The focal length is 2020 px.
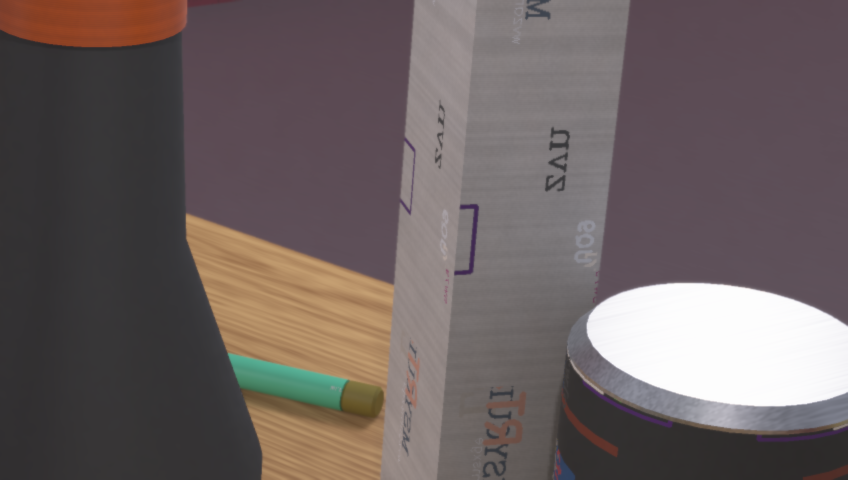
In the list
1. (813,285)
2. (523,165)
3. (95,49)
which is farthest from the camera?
(813,285)

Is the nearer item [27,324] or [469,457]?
[27,324]

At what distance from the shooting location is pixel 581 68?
481mm

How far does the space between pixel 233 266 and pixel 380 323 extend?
0.071 m

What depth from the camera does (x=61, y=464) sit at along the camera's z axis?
314mm

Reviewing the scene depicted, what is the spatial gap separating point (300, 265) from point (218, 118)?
2.164 m

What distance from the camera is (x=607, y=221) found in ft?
8.688

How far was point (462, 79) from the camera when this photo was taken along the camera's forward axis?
1.575ft

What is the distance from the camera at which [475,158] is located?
483mm

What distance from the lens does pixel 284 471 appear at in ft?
2.047

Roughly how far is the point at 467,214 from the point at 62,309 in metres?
0.188

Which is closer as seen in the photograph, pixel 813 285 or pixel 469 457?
pixel 469 457

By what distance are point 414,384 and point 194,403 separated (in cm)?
21.0

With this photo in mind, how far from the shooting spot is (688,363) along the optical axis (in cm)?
45.8

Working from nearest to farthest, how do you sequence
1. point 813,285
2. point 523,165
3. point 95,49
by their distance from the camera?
point 95,49, point 523,165, point 813,285

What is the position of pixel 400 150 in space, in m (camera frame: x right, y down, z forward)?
(-0.033, -0.126, 2.846)

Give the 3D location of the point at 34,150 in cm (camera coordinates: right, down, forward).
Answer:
(-5.9, -1.4, 30.7)

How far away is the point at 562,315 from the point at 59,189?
220 millimetres

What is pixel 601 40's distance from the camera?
0.480 meters

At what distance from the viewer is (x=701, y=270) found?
2516 millimetres

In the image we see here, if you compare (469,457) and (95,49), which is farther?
(469,457)

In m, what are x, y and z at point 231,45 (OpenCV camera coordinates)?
(-0.309, -0.313, 3.251)

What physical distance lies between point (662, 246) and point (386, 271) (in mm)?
377
